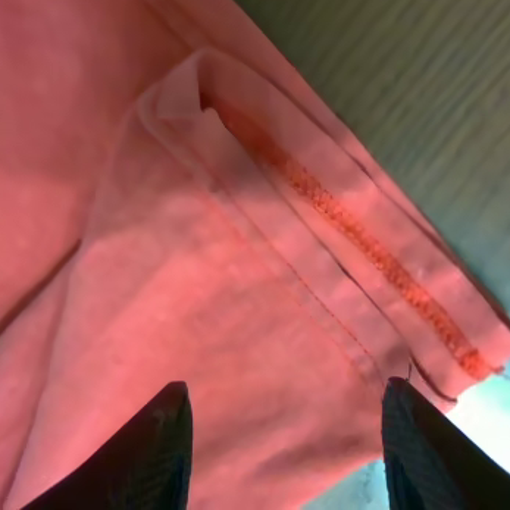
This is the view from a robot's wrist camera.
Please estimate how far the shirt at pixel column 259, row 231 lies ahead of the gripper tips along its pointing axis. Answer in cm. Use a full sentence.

In the gripper's forward direction, the gap from the tips to the shirt at pixel column 259, row 231 measures 7.0 cm.

